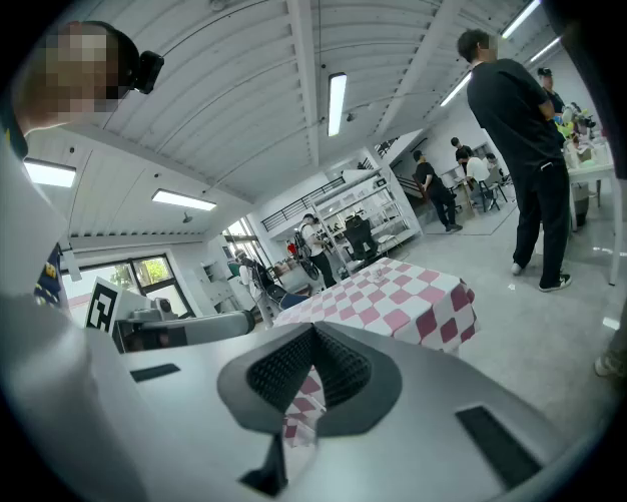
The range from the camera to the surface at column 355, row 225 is 2.678 meters.
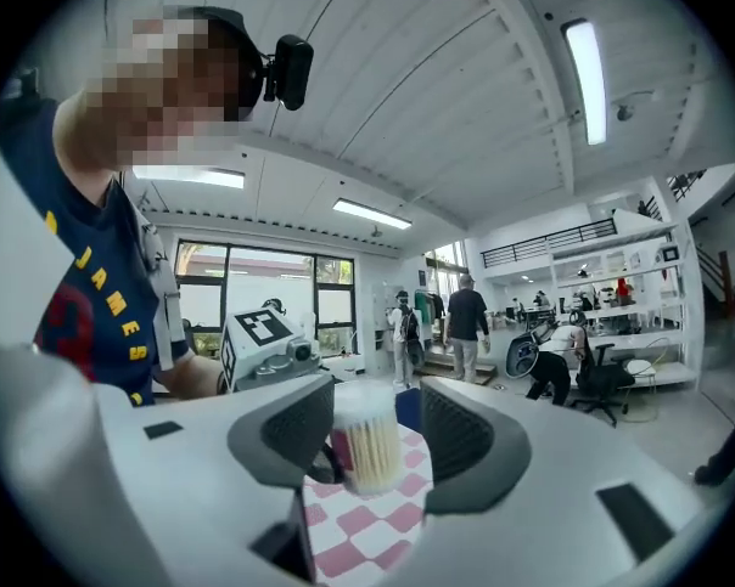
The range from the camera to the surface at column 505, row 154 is 1.440 meters.
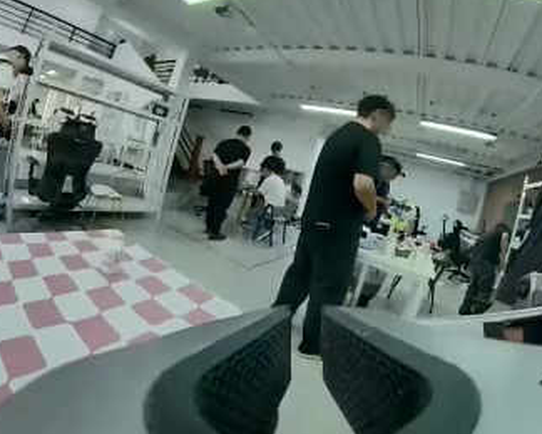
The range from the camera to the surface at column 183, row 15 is 2.831 meters.
